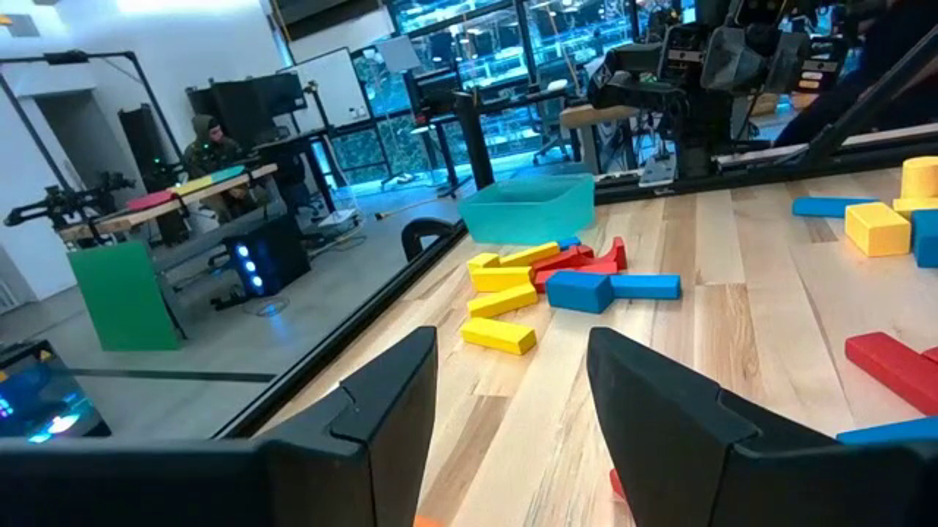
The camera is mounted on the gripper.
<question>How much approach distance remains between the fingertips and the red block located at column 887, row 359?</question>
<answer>Around 0.16 m forward.</answer>
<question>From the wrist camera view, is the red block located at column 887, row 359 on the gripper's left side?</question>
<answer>No</answer>
